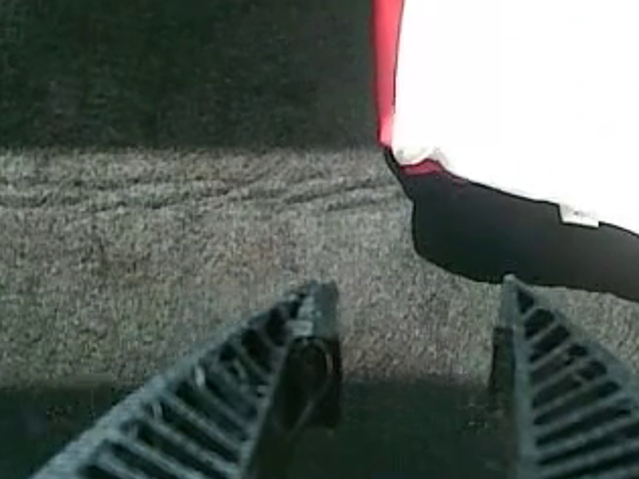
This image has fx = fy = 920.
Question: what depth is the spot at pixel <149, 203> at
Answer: Around 35 cm.

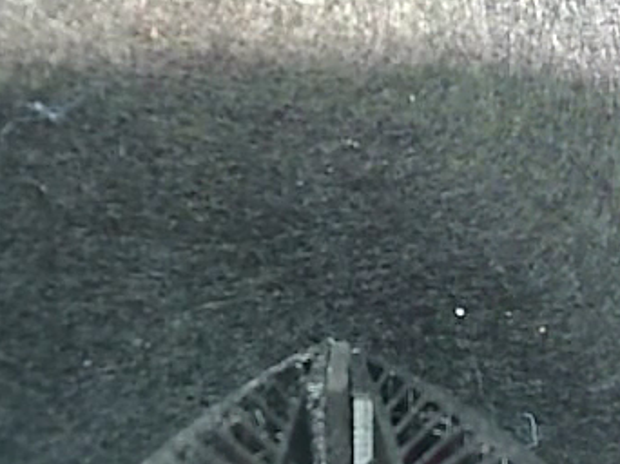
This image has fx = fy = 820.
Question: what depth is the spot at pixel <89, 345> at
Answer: Around 12 cm.

